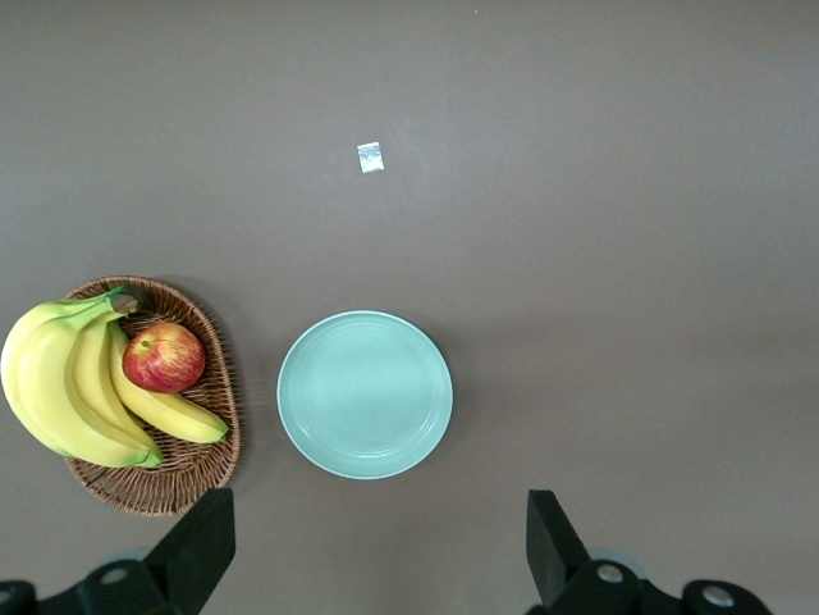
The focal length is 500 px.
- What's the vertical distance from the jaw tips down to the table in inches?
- I'd estimate 16.1 in.
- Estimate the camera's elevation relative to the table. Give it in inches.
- It's 22.1 in up.
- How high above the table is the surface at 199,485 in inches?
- Its height is 0.8 in.
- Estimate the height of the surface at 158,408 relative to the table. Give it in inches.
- It's 2.1 in up.
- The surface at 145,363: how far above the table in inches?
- Its height is 3.1 in.
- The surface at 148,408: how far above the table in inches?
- Its height is 2.1 in.
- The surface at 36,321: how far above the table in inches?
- Its height is 4.0 in.
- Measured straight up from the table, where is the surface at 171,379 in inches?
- It's 2.9 in up.
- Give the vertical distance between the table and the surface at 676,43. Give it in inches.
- Its height is 0.0 in.
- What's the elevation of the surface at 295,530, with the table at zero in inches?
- It's 0.0 in up.
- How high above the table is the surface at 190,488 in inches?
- Its height is 0.8 in.
